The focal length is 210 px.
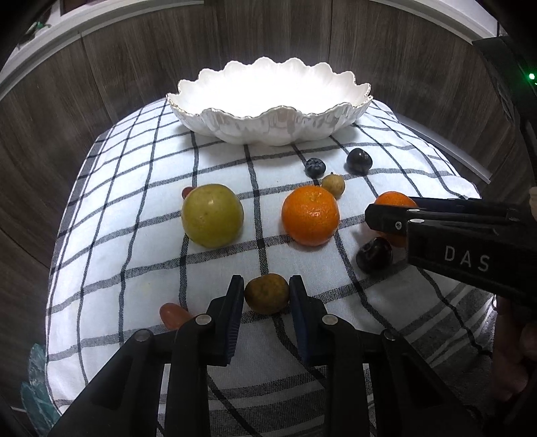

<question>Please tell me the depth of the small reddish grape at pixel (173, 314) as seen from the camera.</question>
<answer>0.117 m.</answer>
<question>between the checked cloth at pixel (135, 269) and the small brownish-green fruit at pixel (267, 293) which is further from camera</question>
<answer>The checked cloth.</answer>
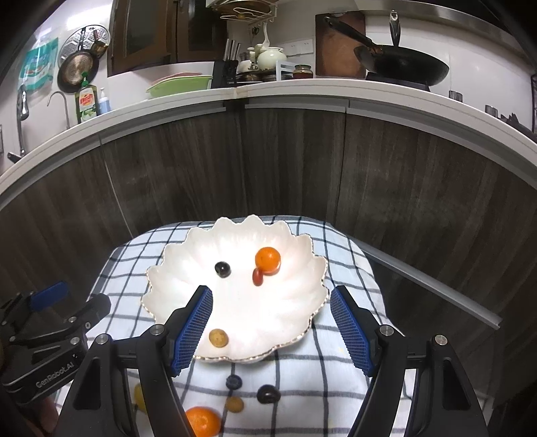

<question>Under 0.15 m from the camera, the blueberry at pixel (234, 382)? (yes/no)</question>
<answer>No.</answer>
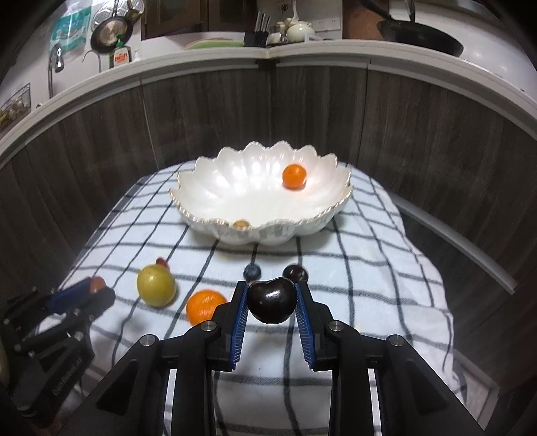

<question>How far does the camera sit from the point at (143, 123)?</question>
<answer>0.444 m.</answer>
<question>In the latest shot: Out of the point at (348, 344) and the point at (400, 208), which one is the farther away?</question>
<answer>The point at (400, 208).</answer>
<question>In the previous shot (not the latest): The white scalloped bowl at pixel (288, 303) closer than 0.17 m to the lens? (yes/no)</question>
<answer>No.</answer>
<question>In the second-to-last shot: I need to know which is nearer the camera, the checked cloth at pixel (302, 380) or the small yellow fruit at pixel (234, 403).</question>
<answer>The small yellow fruit.</answer>
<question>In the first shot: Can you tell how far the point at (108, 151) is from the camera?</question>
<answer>0.260 m.</answer>
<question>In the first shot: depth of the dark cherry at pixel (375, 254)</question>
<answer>0.128 m.</answer>
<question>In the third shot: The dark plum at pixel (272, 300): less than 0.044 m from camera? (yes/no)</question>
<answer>No.</answer>
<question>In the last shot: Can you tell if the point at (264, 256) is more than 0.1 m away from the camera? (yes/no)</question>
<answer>Yes.</answer>
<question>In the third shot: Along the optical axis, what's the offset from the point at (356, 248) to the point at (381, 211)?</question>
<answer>0.061 m.</answer>
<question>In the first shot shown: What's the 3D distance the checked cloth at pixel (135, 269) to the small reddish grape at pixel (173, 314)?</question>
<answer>0.065 m.</answer>
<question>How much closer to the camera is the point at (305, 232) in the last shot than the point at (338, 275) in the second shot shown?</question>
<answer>0.109 m.</answer>
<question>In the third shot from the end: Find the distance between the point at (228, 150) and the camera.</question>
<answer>0.235 m.</answer>
